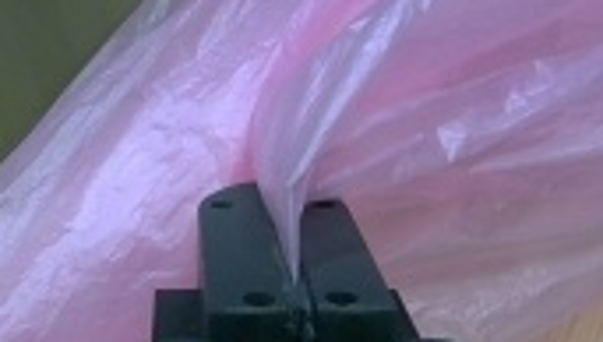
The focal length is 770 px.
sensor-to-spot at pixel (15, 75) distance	18.1 cm
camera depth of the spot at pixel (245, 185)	12.9 cm
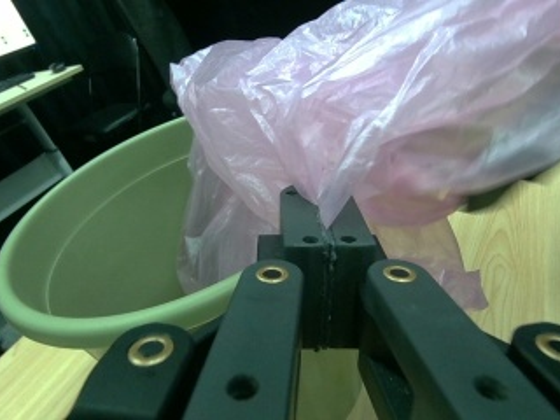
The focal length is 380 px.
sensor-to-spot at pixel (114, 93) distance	217.3 cm
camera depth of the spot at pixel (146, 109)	196.9 cm
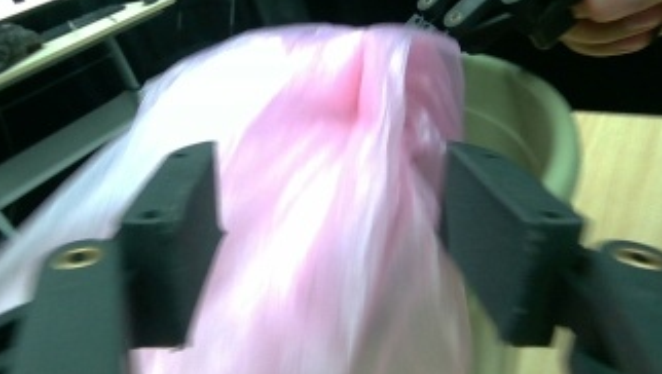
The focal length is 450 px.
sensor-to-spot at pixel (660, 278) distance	7.0 cm
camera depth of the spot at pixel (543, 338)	8.4 cm
